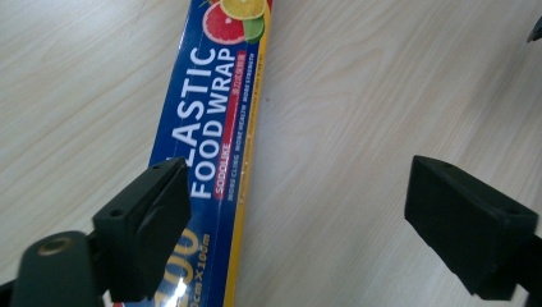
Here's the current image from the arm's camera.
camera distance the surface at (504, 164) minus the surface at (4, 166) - 3.7 cm
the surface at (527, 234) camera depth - 6.2 cm
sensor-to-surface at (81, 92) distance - 19.7 cm
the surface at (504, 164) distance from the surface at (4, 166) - 35.5 cm
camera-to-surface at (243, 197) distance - 13.5 cm
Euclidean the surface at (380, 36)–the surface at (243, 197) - 19.4 cm
